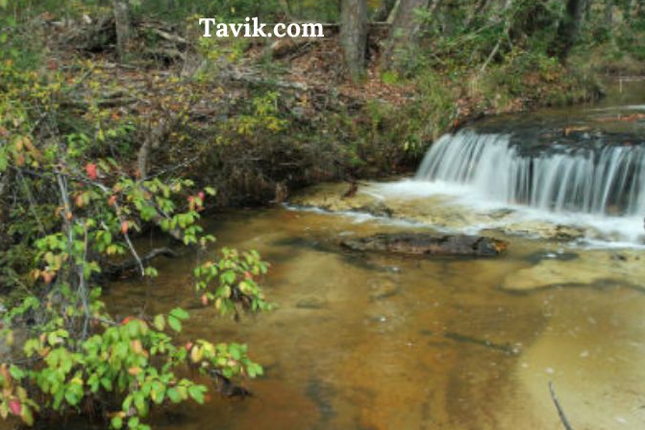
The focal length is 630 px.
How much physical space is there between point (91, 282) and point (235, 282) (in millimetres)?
1682

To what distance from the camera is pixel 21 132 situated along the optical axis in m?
3.96

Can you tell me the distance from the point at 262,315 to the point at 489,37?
10.3 metres

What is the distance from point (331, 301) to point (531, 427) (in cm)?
232

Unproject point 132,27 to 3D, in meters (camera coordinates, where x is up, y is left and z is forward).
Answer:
(3.80, 3.86, 12.63)

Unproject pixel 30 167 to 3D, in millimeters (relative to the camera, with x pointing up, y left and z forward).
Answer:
(341, 2114, 4532)

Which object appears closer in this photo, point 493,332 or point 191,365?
point 191,365

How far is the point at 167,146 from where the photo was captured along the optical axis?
26.1 ft

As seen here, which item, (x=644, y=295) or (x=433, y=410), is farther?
(x=644, y=295)

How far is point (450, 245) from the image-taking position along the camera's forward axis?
6985 millimetres

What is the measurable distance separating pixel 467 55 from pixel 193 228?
10.9 meters

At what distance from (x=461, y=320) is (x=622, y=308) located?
1.46 m

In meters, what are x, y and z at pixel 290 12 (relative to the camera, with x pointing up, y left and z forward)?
(5.71, 0.89, 17.55)

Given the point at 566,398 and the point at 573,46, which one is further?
the point at 573,46

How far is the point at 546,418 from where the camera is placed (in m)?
3.91

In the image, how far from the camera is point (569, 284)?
604 centimetres

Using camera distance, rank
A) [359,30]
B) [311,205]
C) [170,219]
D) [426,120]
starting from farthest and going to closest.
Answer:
[359,30], [426,120], [311,205], [170,219]

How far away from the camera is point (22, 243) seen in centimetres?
532

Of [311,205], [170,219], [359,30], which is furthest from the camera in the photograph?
[359,30]

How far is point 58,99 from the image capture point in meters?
6.74

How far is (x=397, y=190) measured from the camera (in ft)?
32.6

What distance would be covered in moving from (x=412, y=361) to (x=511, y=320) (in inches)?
44.6

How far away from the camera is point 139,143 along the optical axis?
796cm
